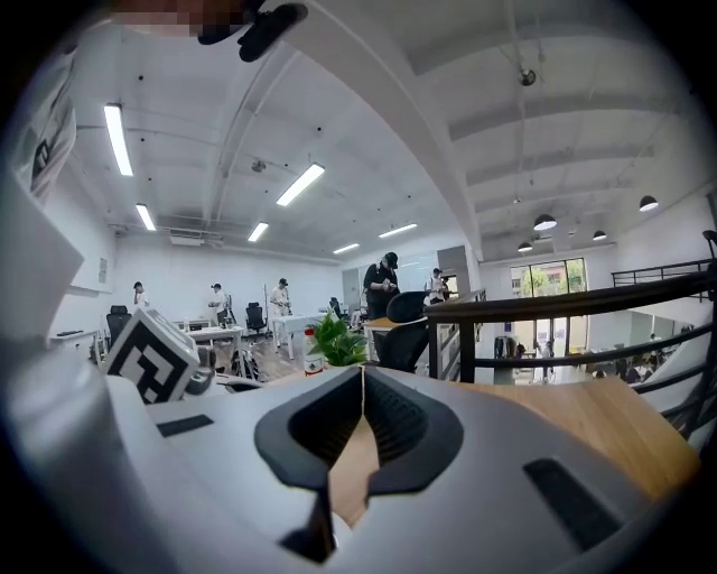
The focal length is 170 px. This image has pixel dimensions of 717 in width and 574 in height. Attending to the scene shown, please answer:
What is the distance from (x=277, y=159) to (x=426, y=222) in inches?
187.19

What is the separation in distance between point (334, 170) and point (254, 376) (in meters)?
3.94

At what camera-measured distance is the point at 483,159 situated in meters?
2.61

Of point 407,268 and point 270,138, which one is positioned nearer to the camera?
point 270,138

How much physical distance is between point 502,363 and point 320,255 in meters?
6.63

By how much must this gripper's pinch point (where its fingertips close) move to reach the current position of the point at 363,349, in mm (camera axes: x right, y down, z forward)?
(15, 183, 499)

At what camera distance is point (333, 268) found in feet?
23.41

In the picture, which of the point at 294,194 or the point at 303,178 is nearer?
the point at 303,178

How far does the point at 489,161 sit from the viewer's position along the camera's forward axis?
8.614 ft

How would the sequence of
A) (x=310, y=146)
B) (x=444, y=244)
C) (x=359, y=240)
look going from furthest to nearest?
(x=359, y=240) → (x=444, y=244) → (x=310, y=146)

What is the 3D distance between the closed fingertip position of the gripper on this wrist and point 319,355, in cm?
49.5

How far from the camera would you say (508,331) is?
560.3 centimetres

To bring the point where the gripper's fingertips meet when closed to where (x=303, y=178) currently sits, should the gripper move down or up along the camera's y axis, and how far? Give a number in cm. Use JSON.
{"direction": "up", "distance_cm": 157.7}

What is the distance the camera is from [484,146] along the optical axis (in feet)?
7.39

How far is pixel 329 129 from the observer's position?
2.09 meters

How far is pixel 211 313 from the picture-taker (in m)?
4.22

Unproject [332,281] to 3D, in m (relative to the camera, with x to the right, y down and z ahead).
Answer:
(-1.227, -0.149, 7.025)

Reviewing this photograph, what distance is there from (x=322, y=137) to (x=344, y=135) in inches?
14.57

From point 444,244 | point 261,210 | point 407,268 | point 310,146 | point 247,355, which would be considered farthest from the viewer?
point 407,268

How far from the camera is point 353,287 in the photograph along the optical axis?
6.47 m

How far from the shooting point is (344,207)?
4679mm

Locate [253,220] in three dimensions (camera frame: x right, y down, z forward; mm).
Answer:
(-3352, -2031, 4572)

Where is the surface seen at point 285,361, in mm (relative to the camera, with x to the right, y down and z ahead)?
(-1413, 1409, 2831)

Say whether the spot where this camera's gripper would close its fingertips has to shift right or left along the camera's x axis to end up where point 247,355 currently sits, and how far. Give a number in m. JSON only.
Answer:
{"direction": "left", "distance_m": 1.553}

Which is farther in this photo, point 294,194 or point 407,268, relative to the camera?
point 407,268

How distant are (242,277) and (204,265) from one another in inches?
51.53

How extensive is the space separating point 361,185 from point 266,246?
384.8 centimetres
